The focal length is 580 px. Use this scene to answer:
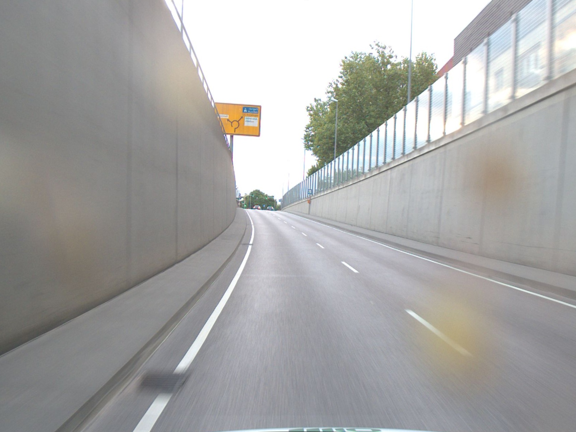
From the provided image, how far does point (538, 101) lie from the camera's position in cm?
1626

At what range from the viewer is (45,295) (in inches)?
244

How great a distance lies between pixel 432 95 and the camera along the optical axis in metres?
28.0

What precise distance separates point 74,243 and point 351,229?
35940 millimetres

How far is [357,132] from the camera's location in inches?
2775

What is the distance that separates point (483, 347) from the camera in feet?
23.2

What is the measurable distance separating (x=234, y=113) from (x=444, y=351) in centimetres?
3866

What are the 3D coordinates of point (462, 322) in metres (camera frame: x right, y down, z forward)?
(2.63, 1.54, 8.72)

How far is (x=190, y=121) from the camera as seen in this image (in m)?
16.5

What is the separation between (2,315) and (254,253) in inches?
644

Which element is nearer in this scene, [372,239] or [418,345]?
[418,345]

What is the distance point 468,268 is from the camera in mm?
17019

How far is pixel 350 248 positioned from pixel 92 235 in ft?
61.4

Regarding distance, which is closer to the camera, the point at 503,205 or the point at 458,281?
the point at 458,281

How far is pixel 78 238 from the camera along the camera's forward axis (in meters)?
7.12

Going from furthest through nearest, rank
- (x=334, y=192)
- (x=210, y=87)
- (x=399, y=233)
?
(x=334, y=192), (x=399, y=233), (x=210, y=87)

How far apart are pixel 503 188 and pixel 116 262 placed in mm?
13403

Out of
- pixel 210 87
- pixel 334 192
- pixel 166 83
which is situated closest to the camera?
pixel 166 83

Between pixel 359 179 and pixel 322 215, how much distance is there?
19589 millimetres

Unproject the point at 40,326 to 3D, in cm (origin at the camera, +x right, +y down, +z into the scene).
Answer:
(-257, 109, 612)

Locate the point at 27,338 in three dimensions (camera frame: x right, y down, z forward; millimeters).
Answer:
(-2531, 1130, 5720)

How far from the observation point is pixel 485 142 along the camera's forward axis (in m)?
20.2

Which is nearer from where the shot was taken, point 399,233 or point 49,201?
point 49,201
